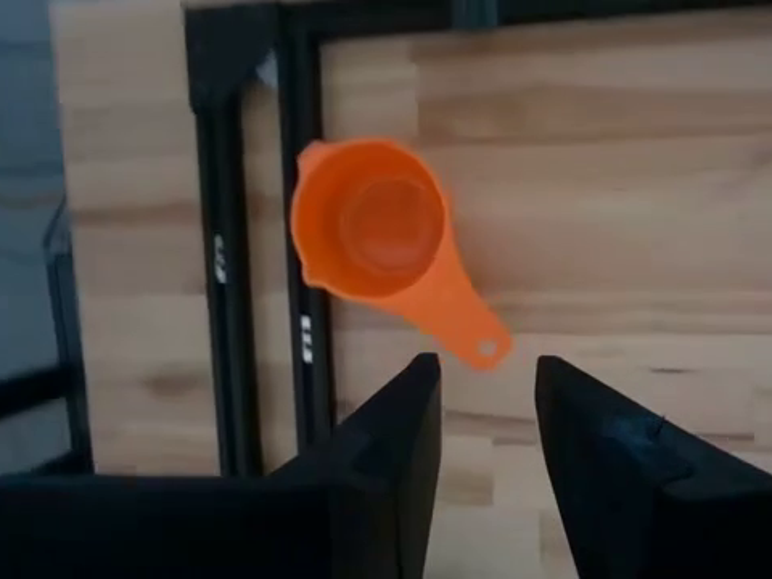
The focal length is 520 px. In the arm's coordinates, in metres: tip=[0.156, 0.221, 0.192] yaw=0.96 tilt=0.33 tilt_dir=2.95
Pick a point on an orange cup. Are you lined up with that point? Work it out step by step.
Orange cup: pixel (381, 242)
Where the gripper would land: (514, 308)
Error right in the image ≈ -0.082 m
Error up in the image ≈ 0.040 m
Image right, in the arm's axes = (cos(yaw), sin(yaw)) = (cos(0.96), sin(0.96)) = (0.574, 0.819)
Image up, in the arm's axes = (-sin(yaw), cos(yaw)) = (-0.819, 0.574)
Move = error right × image right + error up × image up = -0.082 × (0.574, 0.819) + 0.040 × (-0.819, 0.574) = (-0.080, -0.044) m
New position = tip + move = (0.156, 0.221) + (-0.080, -0.044) = (0.076, 0.177) m
Length of the move = √((-0.080)² + (-0.044)²) = 0.091 m
Lined up (within 0.02 m)? 0.091 ≥ 0.02, so no
